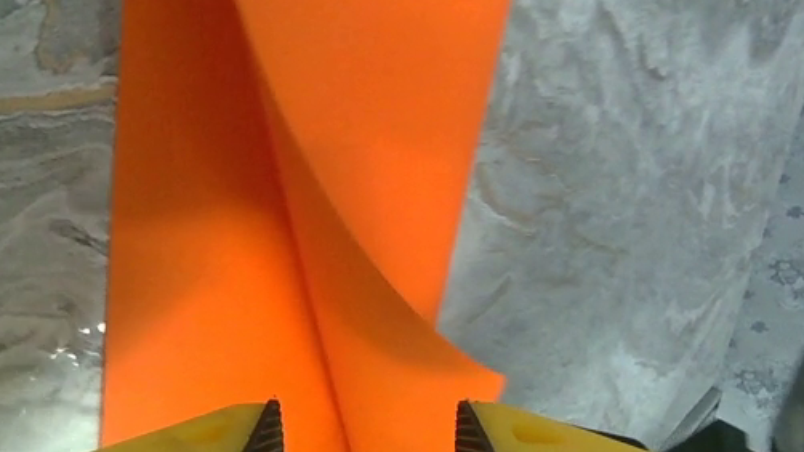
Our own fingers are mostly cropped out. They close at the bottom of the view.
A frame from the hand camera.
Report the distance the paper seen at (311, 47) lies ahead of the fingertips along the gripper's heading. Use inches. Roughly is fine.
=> 2
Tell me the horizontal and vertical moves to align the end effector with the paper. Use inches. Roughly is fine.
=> 0 to the left / 2 up
